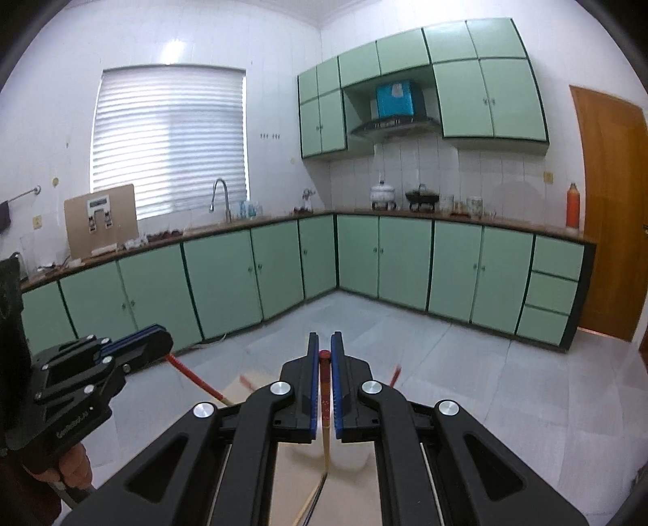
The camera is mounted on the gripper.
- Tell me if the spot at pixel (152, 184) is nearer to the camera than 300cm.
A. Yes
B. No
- A
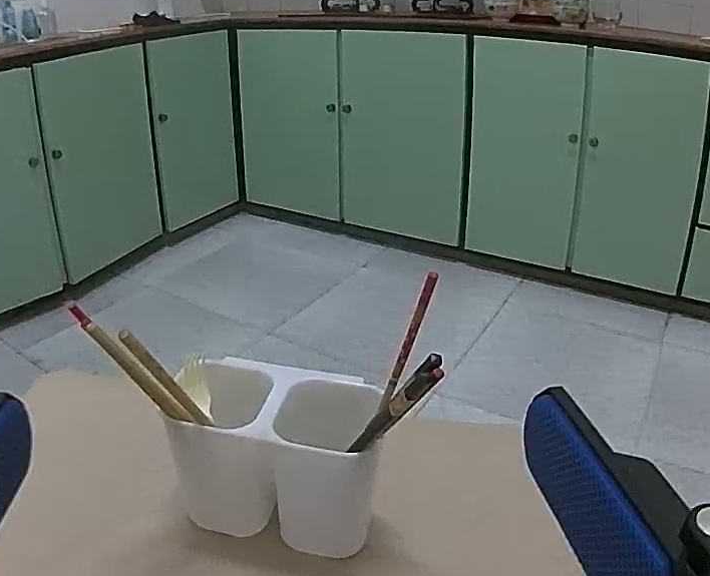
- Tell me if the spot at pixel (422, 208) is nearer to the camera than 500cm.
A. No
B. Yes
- B
